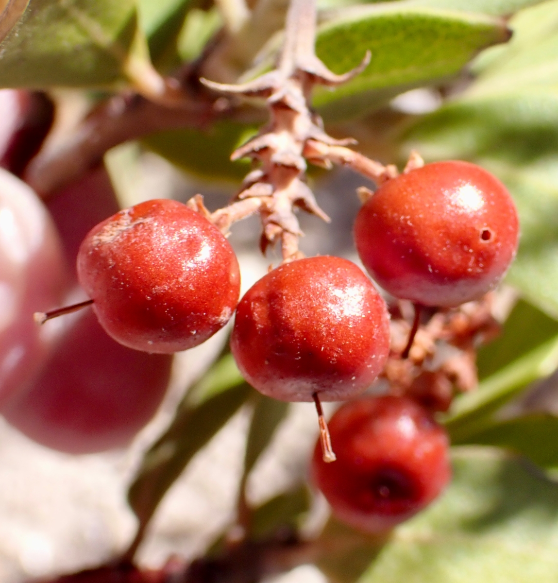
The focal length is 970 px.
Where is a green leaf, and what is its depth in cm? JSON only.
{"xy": [397, 51], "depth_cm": 5.6}
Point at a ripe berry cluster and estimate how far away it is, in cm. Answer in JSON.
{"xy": [318, 318], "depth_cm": 4.2}
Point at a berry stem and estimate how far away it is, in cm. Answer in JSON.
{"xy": [324, 432], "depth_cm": 4.5}
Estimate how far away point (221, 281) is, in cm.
4.3
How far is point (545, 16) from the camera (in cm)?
7.1
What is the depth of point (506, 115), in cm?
6.4
